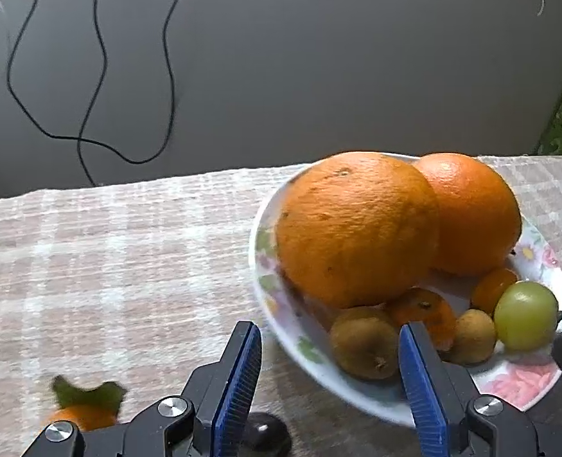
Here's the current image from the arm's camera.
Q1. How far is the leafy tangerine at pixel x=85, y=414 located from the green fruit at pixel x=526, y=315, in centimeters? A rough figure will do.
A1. 19 cm

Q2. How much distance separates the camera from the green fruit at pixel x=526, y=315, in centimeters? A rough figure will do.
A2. 15 cm

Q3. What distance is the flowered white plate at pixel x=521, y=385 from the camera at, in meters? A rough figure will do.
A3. 0.14 m

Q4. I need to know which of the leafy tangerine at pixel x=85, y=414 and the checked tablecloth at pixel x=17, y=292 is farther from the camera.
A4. The checked tablecloth

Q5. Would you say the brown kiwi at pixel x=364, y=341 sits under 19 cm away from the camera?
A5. Yes

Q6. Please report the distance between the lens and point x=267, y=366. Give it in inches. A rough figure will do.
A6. 7 in

